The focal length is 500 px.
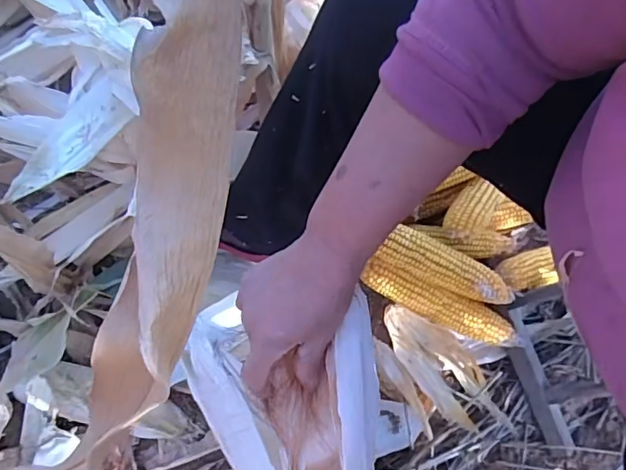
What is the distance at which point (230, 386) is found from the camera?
395mm

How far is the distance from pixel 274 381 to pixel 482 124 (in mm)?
264

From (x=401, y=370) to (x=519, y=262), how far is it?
238 mm

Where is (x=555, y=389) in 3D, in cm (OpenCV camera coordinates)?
(35.8, 22.8, 74.2)

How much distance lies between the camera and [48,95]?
69.8 cm

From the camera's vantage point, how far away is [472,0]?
319 mm

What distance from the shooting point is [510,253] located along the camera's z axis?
29.41 inches

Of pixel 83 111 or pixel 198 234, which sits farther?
pixel 83 111

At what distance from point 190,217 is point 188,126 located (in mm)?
45

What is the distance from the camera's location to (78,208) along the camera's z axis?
67.2cm

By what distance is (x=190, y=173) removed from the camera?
8.64 inches

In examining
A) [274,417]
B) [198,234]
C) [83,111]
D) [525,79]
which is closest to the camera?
[198,234]

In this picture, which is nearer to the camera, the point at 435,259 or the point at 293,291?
the point at 293,291

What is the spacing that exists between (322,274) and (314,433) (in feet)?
0.41

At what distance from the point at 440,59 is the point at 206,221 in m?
0.20

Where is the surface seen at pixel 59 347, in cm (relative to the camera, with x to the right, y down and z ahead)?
(-31.7, 14.0, 61.9)

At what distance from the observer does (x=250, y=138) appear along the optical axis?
69.5 centimetres

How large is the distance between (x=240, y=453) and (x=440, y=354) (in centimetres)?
40.5

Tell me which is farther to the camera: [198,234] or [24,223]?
[24,223]

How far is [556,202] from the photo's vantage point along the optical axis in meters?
0.36

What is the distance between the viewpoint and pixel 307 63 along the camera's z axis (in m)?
0.49

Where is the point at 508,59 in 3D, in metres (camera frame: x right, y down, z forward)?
(0.125, -0.112, 0.320)

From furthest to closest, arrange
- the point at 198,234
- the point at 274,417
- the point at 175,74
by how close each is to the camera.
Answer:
the point at 274,417 > the point at 198,234 > the point at 175,74
